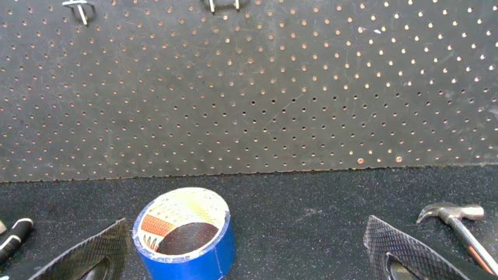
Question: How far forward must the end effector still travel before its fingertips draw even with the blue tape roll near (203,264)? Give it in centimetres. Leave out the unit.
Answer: 7.1

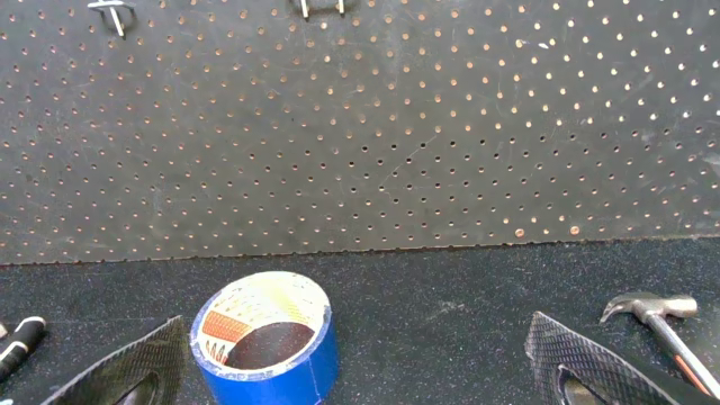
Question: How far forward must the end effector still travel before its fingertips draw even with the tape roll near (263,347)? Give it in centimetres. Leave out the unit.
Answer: 13.0

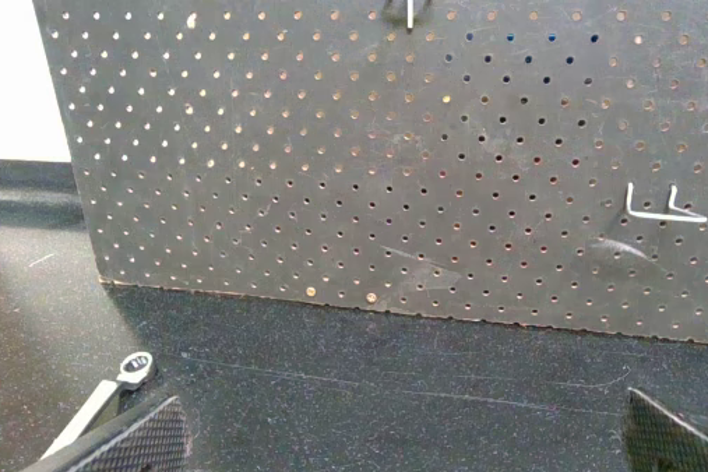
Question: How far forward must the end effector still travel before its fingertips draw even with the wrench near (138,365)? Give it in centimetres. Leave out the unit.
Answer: 17.3

